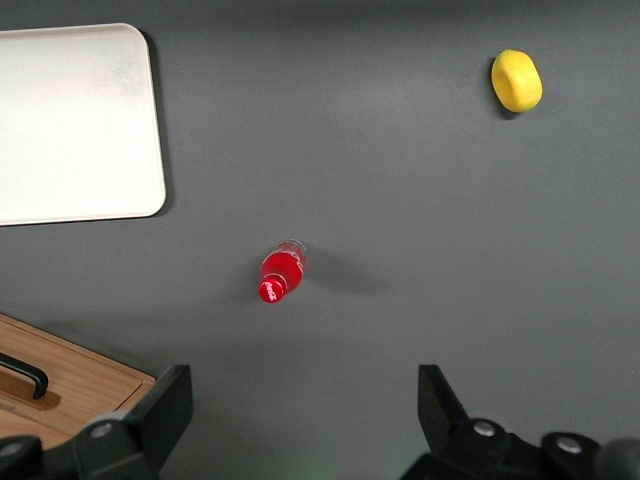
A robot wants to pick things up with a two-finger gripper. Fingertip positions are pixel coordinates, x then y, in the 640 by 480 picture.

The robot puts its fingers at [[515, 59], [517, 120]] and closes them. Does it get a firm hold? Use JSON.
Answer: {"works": false, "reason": "slips"}

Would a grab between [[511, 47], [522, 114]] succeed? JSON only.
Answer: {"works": true}

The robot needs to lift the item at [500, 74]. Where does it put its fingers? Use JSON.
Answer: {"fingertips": [[484, 97], [542, 69]]}

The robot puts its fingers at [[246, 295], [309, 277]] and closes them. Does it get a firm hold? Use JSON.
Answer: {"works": true}

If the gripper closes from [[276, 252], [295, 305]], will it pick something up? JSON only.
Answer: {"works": true}

